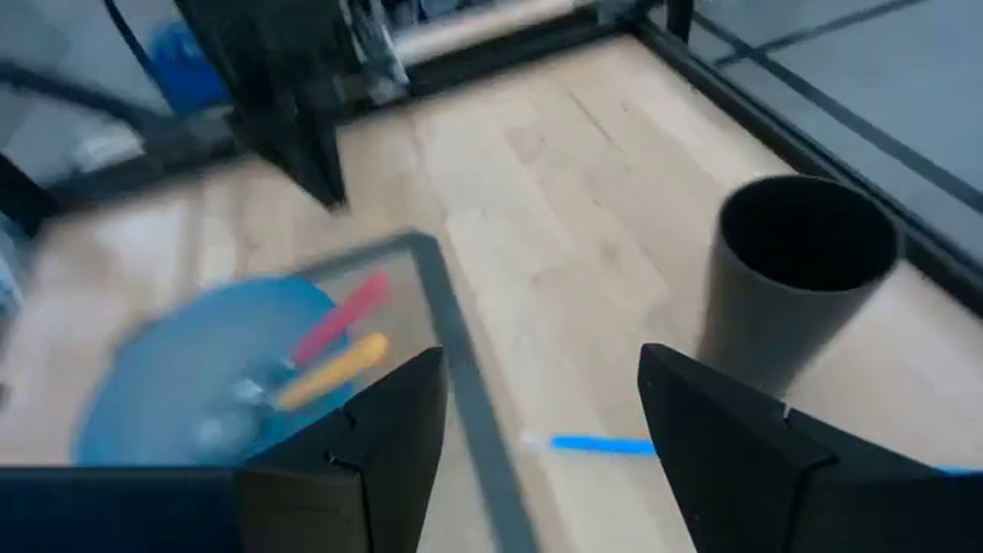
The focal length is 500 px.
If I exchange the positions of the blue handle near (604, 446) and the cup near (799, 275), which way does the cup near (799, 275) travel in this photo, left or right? left
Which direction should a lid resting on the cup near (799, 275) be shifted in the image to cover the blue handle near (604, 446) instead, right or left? left
